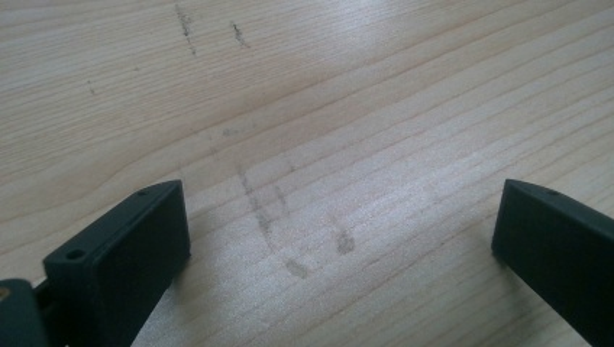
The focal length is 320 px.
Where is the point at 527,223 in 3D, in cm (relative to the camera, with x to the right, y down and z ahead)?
(5.6, 1.3, 7.9)

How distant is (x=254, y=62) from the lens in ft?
0.455

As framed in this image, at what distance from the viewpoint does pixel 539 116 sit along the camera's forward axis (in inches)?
5.12

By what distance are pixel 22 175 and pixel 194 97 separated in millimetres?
69

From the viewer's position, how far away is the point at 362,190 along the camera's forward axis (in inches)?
4.59

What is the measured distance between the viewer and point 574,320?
7.0 centimetres

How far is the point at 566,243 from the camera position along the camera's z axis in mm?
69

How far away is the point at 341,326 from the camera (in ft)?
0.325

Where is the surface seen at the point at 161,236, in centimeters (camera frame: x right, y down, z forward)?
(-3.5, 1.5, 7.5)

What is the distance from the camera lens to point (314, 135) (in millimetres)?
125

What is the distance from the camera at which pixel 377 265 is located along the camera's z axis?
106 mm

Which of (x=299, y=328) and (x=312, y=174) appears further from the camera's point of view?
(x=312, y=174)

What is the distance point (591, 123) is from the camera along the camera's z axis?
129 millimetres

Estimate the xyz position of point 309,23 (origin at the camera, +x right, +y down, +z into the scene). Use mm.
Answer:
(1, -71, 148)

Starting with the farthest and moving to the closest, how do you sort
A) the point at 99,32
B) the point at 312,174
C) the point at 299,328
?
the point at 99,32 > the point at 312,174 > the point at 299,328

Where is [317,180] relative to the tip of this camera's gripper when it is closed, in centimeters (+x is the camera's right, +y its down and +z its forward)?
(-0.6, -0.5, 0.4)

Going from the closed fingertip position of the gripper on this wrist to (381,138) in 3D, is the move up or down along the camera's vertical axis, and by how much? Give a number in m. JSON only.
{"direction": "up", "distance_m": 0.022}

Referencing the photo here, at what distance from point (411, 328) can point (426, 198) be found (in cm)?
4.5

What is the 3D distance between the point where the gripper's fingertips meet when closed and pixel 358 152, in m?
0.021

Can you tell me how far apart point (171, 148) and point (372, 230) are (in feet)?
0.270

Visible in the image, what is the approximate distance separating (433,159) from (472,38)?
6.9 centimetres

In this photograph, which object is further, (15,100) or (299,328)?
(15,100)

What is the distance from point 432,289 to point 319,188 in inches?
2.01

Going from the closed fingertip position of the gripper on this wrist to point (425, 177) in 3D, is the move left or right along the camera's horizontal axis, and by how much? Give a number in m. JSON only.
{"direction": "right", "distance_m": 0.035}

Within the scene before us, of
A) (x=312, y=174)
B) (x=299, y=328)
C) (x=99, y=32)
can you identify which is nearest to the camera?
(x=299, y=328)

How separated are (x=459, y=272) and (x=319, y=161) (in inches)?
2.46

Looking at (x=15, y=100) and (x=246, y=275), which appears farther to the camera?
(x=15, y=100)
